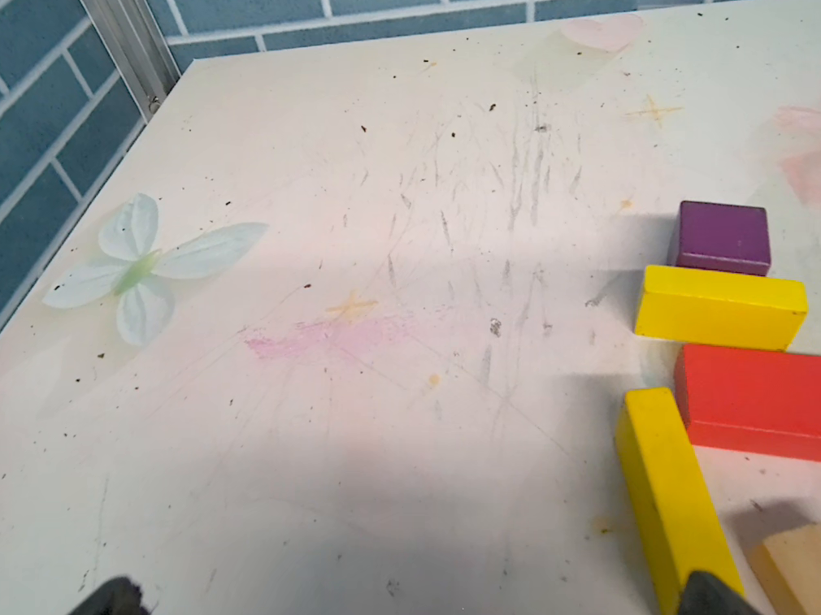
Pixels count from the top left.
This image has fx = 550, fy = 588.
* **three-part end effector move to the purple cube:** right by 5 inches / up by 0 inches / forward by 5 inches
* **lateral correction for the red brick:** right
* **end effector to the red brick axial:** 3 inches
